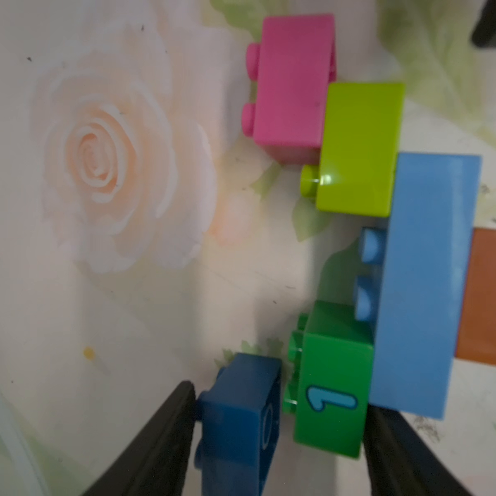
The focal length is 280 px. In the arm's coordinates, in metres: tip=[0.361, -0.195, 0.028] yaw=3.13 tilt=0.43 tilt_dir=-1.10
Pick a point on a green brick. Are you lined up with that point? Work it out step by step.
Green brick: at (327, 388)
Going straight down, the gripper lands at: (280, 397)
Gap right in the image: about 0.016 m
Gap up in the image: about 0.011 m
Image right, in the arm's axes = (cos(yaw), sin(yaw)) = (cos(3.13), sin(3.13)) = (-1.000, 0.012)
Image up, in the arm's axes = (-sin(yaw), cos(yaw)) = (-0.012, -1.000)
Move = gap right * image right + gap up * image up = 0.016 * (-1.000, 0.012) + 0.011 * (-0.012, -1.000) = (-0.016, -0.011) m
New position = tip + move = (0.361, -0.195) + (-0.016, -0.011) = (0.345, -0.206) m
Length of the move = sqrt((-0.016)^2 + (-0.011)^2) = 0.019 m
Lined up (within 0.02 m)? 0.019 < 0.02, so yes
